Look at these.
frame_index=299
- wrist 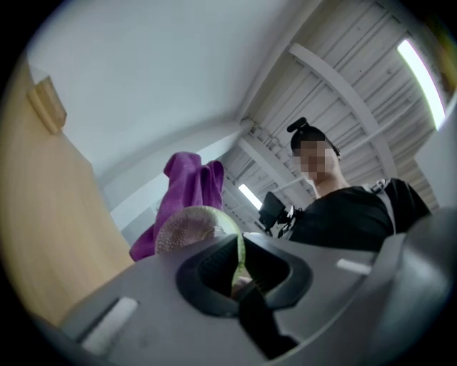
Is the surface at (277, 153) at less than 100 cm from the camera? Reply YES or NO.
NO
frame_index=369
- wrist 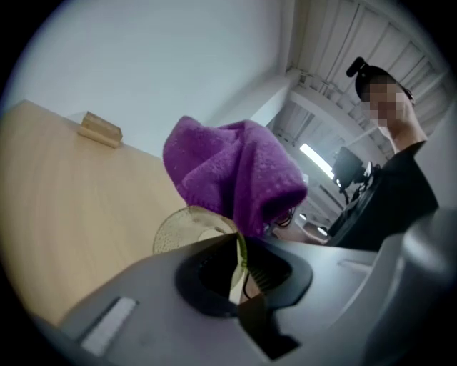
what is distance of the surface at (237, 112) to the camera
101.8 cm
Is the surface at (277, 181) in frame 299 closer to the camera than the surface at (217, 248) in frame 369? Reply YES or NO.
NO
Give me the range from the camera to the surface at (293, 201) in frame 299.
193.1 cm
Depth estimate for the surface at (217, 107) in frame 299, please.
106.2 cm
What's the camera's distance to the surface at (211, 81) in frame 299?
71.1 cm
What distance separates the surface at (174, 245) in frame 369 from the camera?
11.1 cm
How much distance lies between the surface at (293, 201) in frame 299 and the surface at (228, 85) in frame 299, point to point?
212.5 cm
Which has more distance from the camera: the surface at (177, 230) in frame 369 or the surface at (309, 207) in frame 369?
The surface at (309, 207) in frame 369
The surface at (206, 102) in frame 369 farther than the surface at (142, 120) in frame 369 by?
27.1 cm
